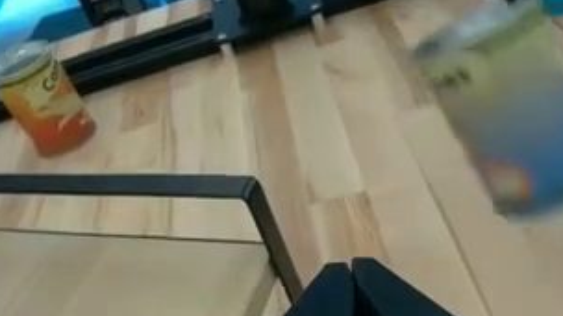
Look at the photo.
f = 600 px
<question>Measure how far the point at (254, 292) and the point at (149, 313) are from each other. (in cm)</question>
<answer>~4.0 cm</answer>
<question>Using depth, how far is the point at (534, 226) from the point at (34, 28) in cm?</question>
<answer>~345.4 cm</answer>
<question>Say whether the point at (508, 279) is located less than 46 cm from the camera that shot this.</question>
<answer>yep</answer>
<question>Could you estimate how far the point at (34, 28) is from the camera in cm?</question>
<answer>~338.2 cm</answer>
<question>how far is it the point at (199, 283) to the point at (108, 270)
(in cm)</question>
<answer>~4.4 cm</answer>
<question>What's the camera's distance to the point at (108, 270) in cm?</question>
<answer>~24.2 cm</answer>
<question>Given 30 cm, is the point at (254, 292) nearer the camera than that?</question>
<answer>yep</answer>
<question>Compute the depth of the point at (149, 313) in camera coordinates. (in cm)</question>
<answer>~21.8 cm</answer>
